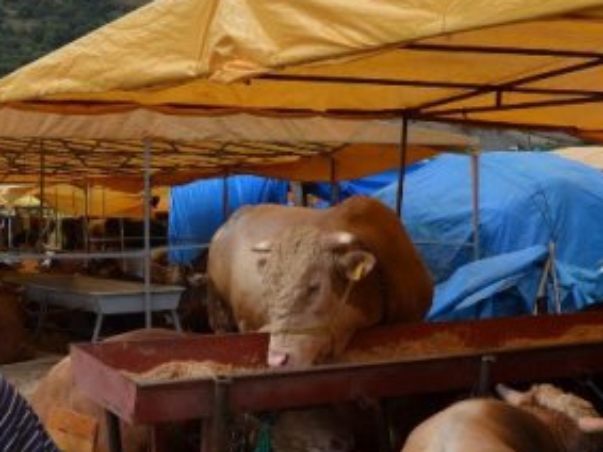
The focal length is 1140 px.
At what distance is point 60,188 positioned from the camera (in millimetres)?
25600

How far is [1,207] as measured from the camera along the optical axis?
26790mm

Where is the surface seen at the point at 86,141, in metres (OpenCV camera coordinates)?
(-2.29, -0.89, 12.27)

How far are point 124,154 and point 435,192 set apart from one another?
211 inches

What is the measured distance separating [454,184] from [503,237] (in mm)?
1471

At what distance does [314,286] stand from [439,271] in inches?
444

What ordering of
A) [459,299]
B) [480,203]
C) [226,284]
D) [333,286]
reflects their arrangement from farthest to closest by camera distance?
1. [480,203]
2. [459,299]
3. [226,284]
4. [333,286]

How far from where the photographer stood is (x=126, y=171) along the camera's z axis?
1741 centimetres

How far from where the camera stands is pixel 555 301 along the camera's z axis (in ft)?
41.0

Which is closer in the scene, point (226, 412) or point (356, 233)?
point (226, 412)

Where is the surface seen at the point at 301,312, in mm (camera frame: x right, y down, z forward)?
(0, 429, 5653)

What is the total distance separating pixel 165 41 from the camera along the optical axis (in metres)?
4.61

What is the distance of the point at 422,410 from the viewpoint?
20.2 ft

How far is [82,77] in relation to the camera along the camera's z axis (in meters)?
5.13

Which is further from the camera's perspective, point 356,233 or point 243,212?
point 243,212

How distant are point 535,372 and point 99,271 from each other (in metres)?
15.8

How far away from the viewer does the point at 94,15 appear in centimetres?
6838

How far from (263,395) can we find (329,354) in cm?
106

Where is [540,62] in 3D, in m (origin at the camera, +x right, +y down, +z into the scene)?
(1.30, -0.88, 6.35)

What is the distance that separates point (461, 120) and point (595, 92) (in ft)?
4.27

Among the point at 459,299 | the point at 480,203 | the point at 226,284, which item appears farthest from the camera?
the point at 480,203

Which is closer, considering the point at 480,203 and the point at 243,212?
the point at 243,212

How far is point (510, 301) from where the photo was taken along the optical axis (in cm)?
1274
